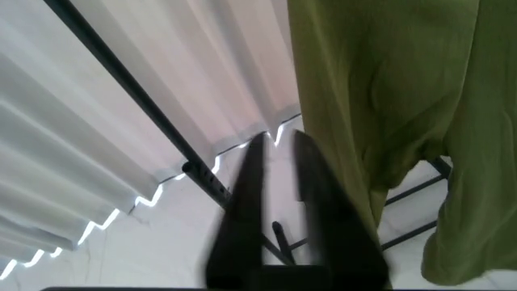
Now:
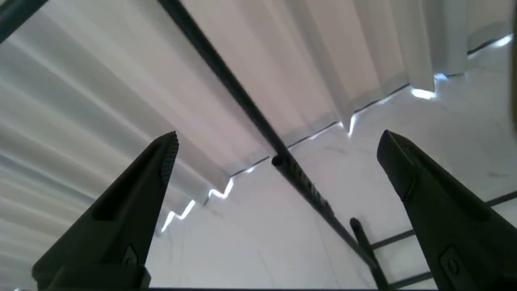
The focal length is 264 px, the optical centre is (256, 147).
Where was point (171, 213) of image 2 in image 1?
[91, 223]
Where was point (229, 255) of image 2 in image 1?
[154, 265]
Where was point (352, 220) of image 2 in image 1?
[274, 223]
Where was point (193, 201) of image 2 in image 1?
[117, 210]
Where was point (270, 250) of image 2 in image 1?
[196, 257]
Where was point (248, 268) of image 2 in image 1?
[173, 277]
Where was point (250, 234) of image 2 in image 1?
[177, 242]
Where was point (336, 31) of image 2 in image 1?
[263, 47]
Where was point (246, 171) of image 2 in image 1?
[176, 178]
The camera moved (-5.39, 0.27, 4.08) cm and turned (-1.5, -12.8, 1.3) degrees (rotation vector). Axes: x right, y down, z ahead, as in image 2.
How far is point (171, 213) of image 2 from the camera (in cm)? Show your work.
Match in image 1: (91, 223)
Lens distortion: small
Without the rotation = (91, 223) rotated by (1.5, 12.8, -1.3) degrees = (166, 211)
Parallax in x = 166 - 171 = -5 px, too small to triangulate
Depth ~ 166.9 cm
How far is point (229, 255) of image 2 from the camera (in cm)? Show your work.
Match in image 1: (154, 265)
Lens distortion: small
Without the rotation = (154, 265) rotated by (1.5, 12.8, -1.3) degrees = (220, 252)
Parallax in x = 220 - 229 = -9 px, too small to triangulate
Depth ~ 130.5 cm
